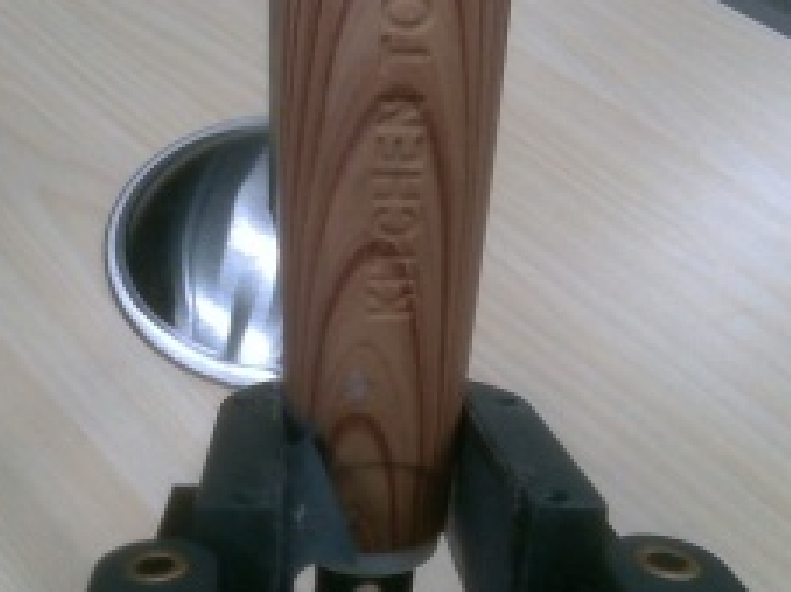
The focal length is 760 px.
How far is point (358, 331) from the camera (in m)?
0.086
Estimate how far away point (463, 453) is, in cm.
9.4
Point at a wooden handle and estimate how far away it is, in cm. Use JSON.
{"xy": [386, 36], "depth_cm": 7.4}
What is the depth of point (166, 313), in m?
0.287
